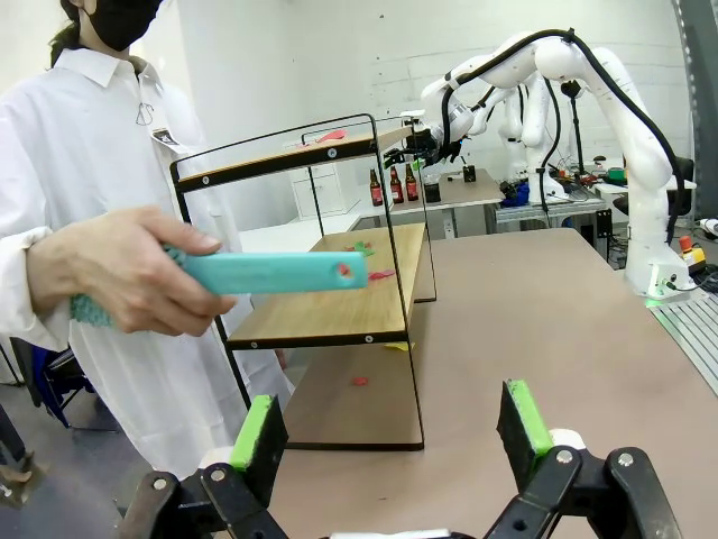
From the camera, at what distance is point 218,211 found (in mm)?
644

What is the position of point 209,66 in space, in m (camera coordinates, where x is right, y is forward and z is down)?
(-0.926, 2.104, -1.251)

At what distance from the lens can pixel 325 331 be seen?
41.2 centimetres

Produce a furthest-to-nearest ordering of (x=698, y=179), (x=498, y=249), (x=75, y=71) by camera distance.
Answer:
(x=698, y=179) → (x=498, y=249) → (x=75, y=71)

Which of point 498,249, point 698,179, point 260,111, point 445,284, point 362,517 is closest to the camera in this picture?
point 362,517

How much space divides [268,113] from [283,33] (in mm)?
944

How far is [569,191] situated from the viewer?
208.1 centimetres

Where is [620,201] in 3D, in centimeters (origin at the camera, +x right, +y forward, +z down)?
(145.0, 195.9, -41.8)

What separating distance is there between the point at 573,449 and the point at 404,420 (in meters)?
0.428

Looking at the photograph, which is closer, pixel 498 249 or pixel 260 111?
pixel 498 249

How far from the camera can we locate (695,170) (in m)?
2.855

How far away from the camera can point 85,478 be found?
146.1 cm

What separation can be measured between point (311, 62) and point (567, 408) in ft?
11.434

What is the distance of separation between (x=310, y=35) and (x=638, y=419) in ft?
11.872

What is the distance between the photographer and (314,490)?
0.411 metres

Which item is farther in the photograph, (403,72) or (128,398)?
(403,72)

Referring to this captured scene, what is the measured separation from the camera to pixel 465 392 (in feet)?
1.724

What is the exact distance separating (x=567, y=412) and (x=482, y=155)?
10.429 feet

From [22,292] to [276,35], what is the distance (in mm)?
3358

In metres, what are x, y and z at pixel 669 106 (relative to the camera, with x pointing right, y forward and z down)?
(2.880, 2.826, -1.599)

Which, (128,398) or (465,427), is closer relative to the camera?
(465,427)

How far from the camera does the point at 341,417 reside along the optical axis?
1.734 feet

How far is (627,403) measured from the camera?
16.58 inches
